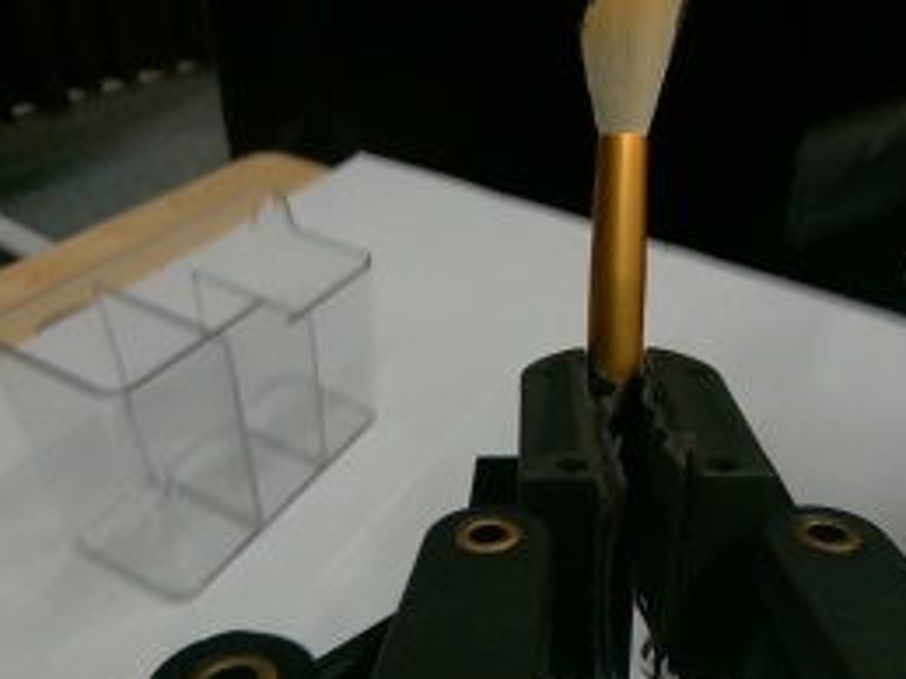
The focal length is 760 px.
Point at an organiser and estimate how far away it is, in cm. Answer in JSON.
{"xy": [183, 365], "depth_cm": 23.3}
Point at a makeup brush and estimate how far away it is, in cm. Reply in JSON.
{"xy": [631, 15], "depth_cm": 9.4}
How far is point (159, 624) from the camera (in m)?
0.273
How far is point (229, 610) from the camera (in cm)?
28.0
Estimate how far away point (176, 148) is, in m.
2.001
